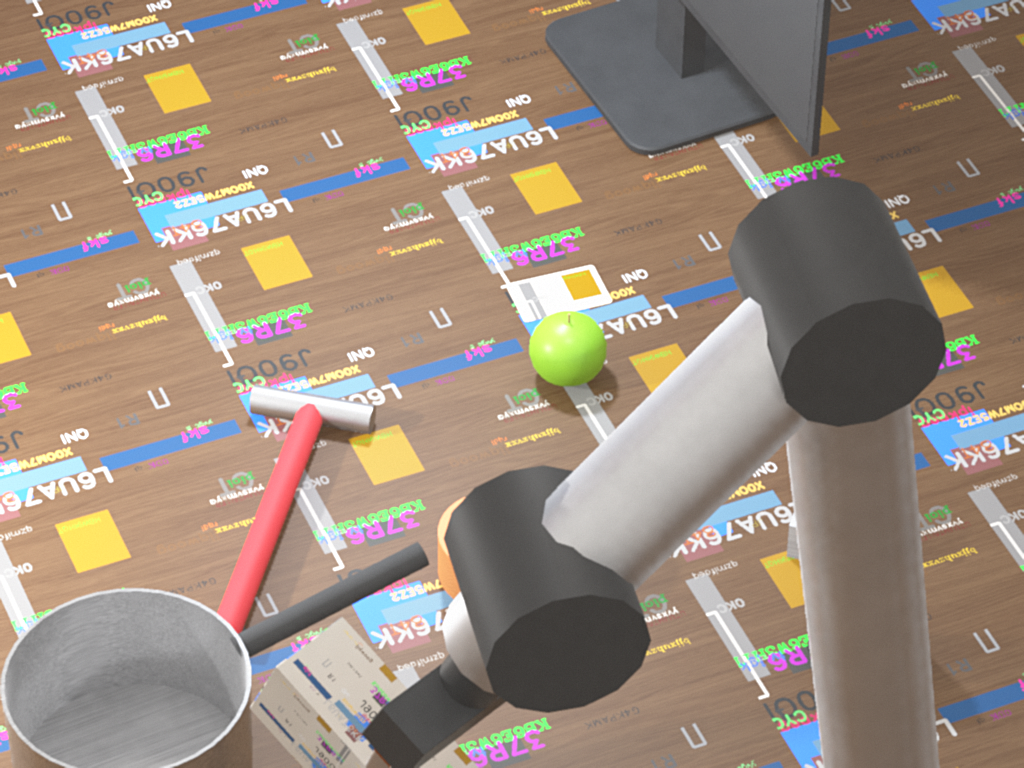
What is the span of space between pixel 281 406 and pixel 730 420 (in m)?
1.05

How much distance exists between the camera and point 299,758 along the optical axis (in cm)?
275.0

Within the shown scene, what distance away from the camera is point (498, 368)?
11.678 feet

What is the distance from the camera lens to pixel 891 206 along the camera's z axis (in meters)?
3.73

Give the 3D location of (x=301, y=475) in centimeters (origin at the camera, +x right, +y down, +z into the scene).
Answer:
(-18.5, 8.0, 344.0)

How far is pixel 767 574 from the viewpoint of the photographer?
3379mm

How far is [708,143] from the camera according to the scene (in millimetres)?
3788

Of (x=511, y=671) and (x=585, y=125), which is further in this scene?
(x=585, y=125)

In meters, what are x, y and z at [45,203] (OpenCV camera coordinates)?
(-0.442, -0.171, 3.715)

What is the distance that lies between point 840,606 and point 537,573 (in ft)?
0.90

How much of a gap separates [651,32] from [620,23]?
33mm

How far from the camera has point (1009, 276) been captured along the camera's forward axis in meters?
3.65

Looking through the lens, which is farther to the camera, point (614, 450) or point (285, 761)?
point (285, 761)

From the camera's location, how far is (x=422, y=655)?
3308mm

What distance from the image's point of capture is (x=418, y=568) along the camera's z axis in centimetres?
319.9

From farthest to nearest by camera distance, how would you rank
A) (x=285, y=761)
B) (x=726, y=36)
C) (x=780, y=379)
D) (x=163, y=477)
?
(x=726, y=36), (x=163, y=477), (x=285, y=761), (x=780, y=379)

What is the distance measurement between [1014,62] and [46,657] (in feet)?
4.04

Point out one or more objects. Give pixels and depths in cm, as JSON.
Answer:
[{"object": "pot", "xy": [153, 675], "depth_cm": 326.8}, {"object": "card", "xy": [559, 293], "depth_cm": 363.1}]
